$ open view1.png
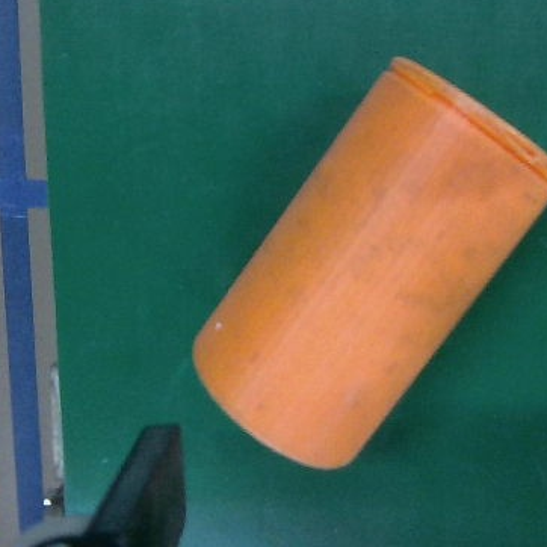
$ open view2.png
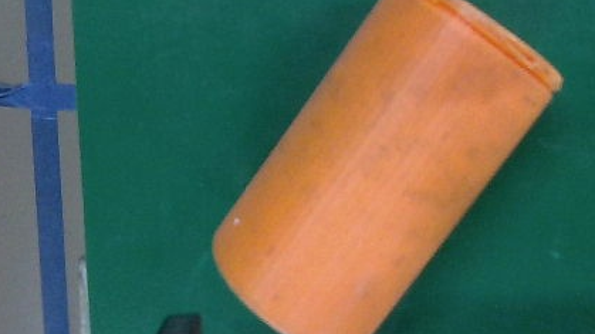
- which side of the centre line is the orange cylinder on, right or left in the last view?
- Right
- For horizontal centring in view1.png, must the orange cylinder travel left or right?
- Left
